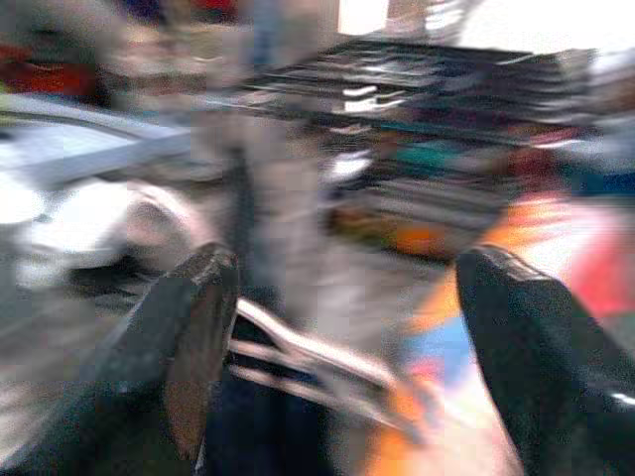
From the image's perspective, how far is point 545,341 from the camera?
62mm

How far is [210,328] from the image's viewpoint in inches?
3.02

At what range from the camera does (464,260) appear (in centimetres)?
9.9

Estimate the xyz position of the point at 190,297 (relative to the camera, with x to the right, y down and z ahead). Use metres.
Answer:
(-0.022, 0.011, 0.069)

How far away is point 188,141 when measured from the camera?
2.990 feet

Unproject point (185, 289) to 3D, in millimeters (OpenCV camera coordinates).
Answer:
(-24, 10, 71)

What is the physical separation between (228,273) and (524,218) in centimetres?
41.5

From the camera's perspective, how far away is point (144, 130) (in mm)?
902

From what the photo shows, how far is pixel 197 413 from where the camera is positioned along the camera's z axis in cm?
7.1

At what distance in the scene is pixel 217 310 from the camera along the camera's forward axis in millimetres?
82

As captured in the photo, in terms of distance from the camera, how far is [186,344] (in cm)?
6.4

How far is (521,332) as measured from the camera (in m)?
0.069

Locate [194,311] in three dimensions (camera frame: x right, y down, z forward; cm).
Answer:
(-2.1, 1.3, 6.8)
